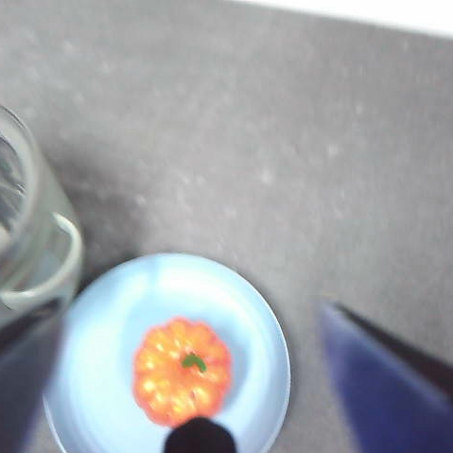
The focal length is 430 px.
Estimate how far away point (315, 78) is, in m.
0.57
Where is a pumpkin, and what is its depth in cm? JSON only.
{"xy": [182, 372], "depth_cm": 31.3}
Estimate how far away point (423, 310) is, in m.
0.39
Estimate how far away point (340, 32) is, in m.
0.63
